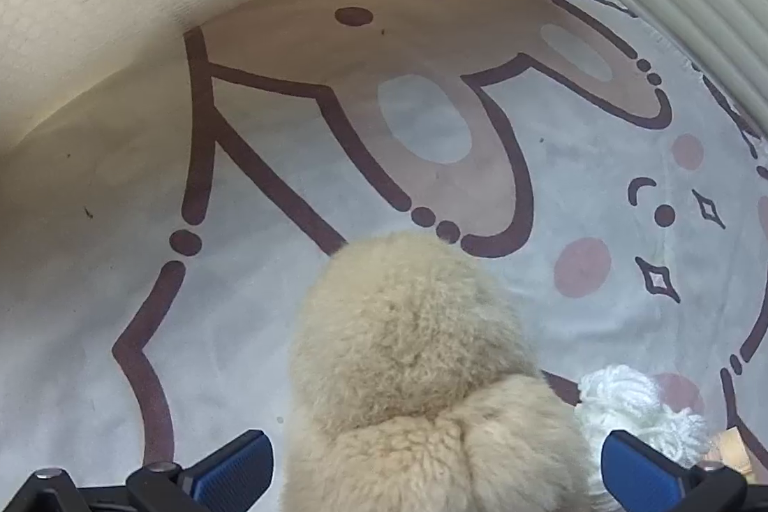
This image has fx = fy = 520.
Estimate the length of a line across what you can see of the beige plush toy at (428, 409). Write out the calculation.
Real size ≈ 9.6 cm
Opposite edges: (289, 409), (573, 410)
Size in pixels = sqrt((573 - 289)^2 + (410 - 409)^2) = 284 px
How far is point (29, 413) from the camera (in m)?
0.158
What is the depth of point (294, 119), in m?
0.248
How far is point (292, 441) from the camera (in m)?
0.167
